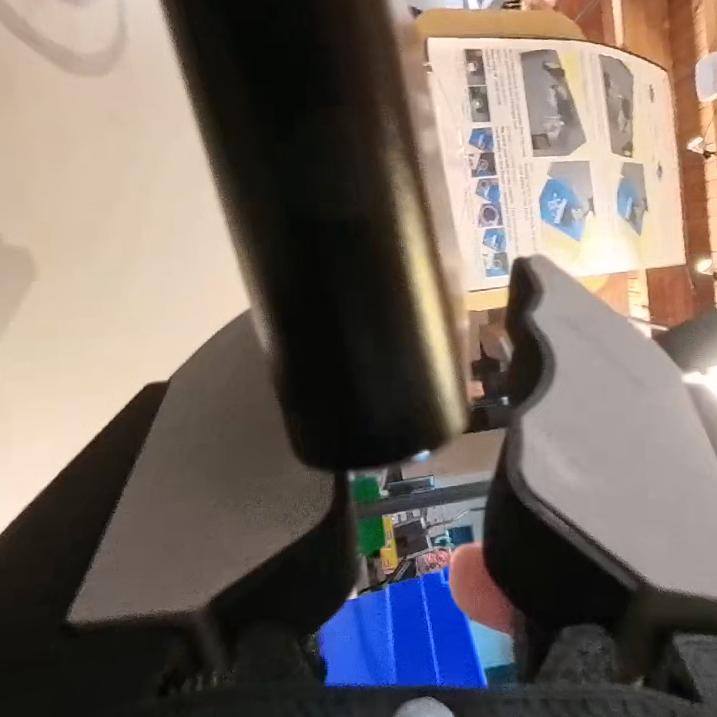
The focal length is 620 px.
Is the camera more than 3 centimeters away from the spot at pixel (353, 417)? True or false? true
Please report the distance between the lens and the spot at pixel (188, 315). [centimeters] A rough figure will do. 24 centimeters
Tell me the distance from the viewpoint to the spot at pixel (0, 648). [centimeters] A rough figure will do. 7 centimeters
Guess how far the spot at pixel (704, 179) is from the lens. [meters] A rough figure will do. 4.20 meters
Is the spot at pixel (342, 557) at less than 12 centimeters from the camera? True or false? true
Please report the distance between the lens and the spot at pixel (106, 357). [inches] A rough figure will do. 7 inches
